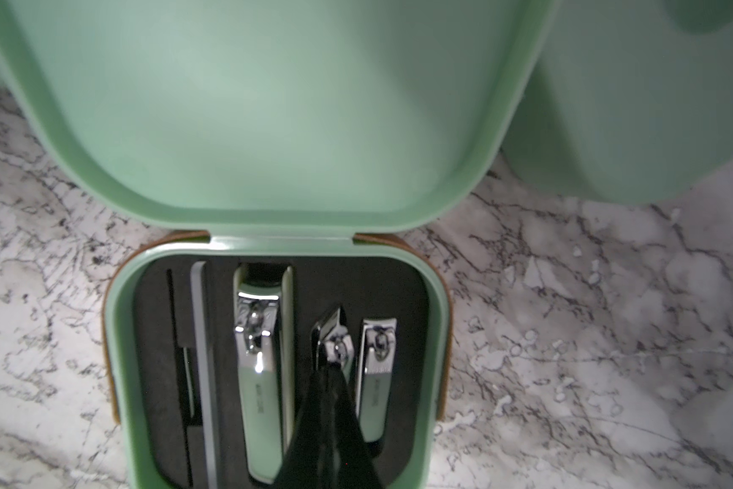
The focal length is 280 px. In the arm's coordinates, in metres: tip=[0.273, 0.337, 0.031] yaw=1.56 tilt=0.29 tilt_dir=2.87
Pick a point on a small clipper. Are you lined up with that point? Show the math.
Small clipper: at (376, 357)
Where the gripper would land: (326, 353)
Offset right in the image ~ 0.016 m
Offset up in the image ~ 0.008 m
Image right, in the arm's axes = (cos(yaw), sin(yaw)) = (cos(1.56), sin(1.56)) = (0.011, 1.000)
Image up, in the arm's axes = (-sin(yaw), cos(yaw)) = (-1.000, 0.011)
Move = offset right * image right + offset up * image up = 0.016 * (0.011, 1.000) + 0.008 * (-1.000, 0.011) = (-0.008, 0.016) m
Target = tip + move = (0.273, 0.337) + (-0.008, 0.016) = (0.265, 0.353) m
Distance to move = sqrt((-0.008)**2 + 0.016**2) = 0.018 m
Lined up (within 0.02 m)? 0.018 < 0.02, so yes
